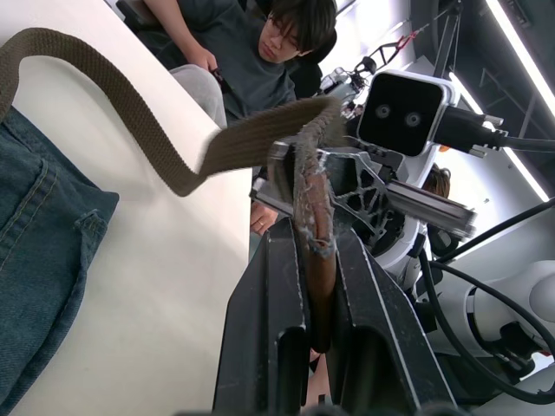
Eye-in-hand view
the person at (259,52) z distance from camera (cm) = 119.9
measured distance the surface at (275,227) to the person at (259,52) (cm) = 124.3
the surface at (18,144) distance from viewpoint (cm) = 23.7
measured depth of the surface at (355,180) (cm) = 14.0
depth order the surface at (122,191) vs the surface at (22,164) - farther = surface at (122,191)
